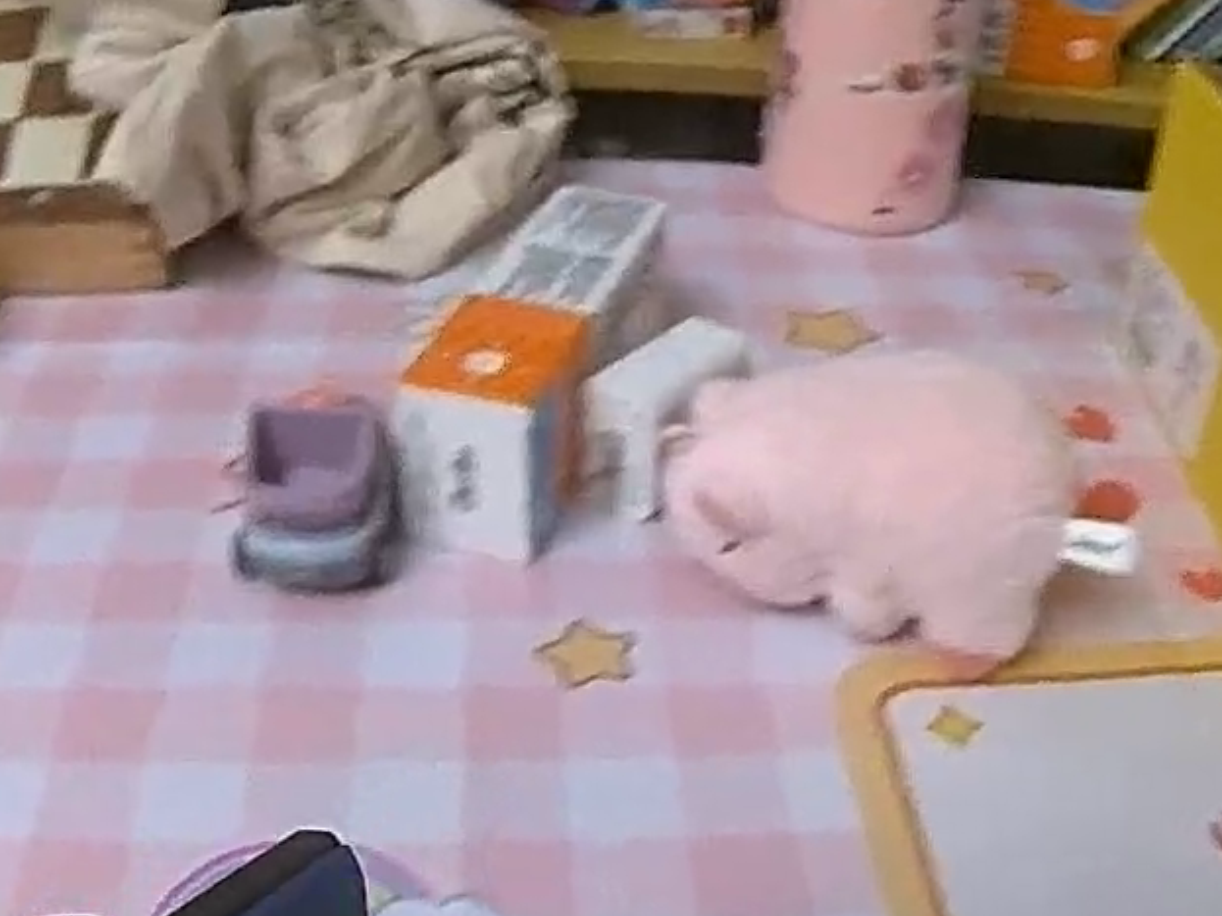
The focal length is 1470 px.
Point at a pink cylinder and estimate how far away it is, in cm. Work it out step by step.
Pixel: (881, 26)
Edges: (783, 17), (979, 46)
Size in pixels = √((979 − 783)² + (46 − 17)²) = 198 px
Real size ≈ 8.3 cm
Distance from the camera = focal length × real size / size in pixels = 1470 × 8.3 / 198 = 61.6 cm
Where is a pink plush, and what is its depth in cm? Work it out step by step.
Pixel: (903, 487)
Edges: (687, 423), (1061, 548)
Size in pixels = √((1061 − 687)² + (548 − 423)²) = 394 px
Real size ≈ 10.4 cm
Distance from the camera = focal length × real size / size in pixels = 1470 × 10.4 / 394 = 38.8 cm
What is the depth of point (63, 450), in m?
0.43
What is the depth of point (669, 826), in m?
0.34
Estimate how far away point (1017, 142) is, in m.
0.74
